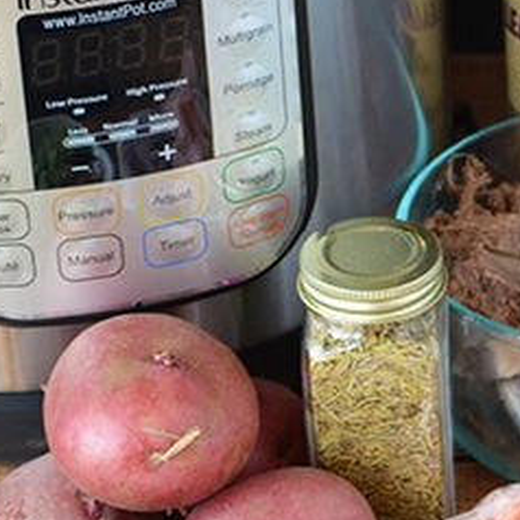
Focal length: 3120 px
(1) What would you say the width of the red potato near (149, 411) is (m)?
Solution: roughly 0.063 m
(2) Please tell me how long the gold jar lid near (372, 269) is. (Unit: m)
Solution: About 0.046 m.
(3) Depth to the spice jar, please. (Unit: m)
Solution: Approximately 1.013 m.
